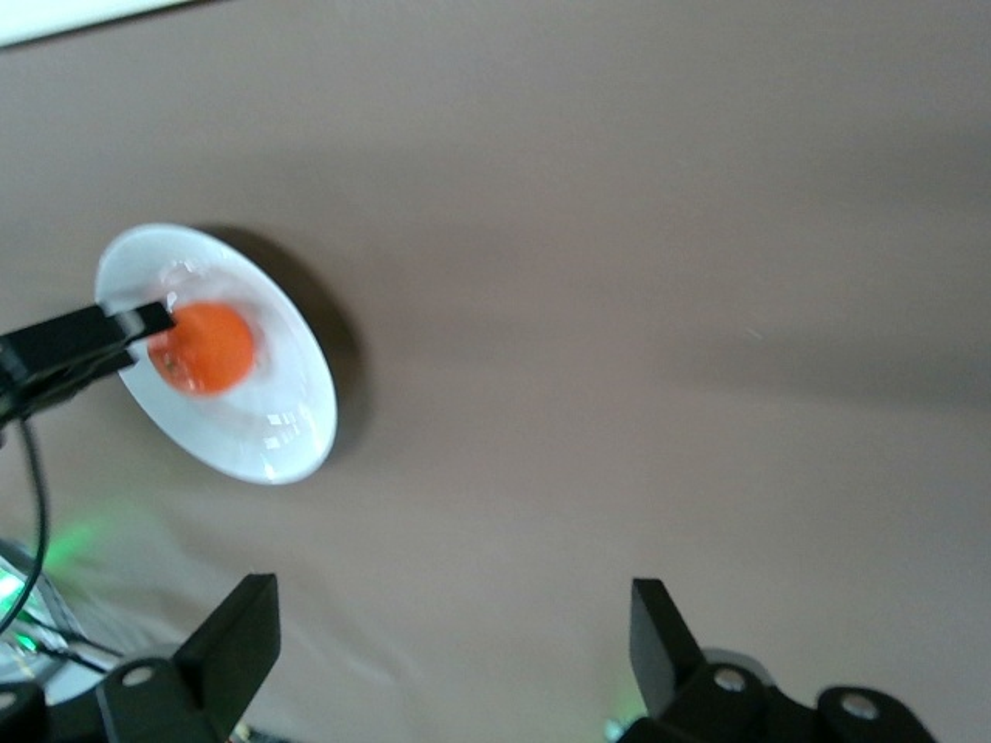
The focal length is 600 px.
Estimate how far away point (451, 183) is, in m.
0.37
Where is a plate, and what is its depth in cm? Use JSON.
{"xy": [270, 434], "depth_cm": 51.4}
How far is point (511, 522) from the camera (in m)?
0.49
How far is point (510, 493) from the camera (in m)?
0.47
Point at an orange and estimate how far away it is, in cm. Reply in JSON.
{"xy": [203, 345], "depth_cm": 43.6}
